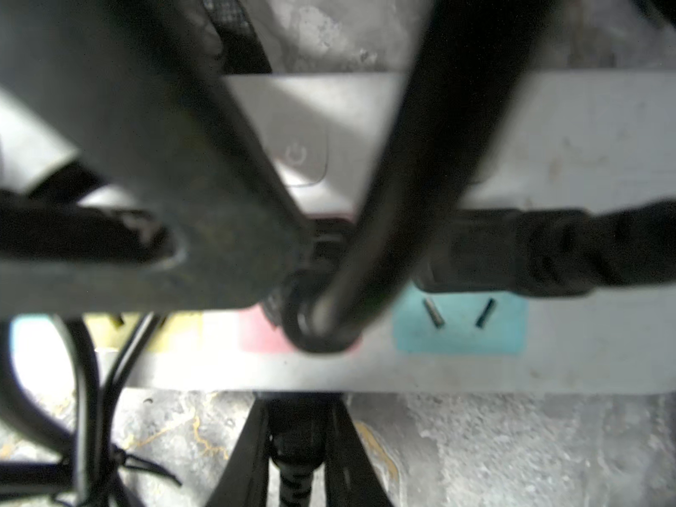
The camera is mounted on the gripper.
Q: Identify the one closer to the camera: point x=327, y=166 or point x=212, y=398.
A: Point x=327, y=166 is nearer.
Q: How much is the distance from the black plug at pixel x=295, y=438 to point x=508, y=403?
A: Somewhere around 84 millimeters.
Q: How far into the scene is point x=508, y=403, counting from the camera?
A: Looks like 116 millimeters.
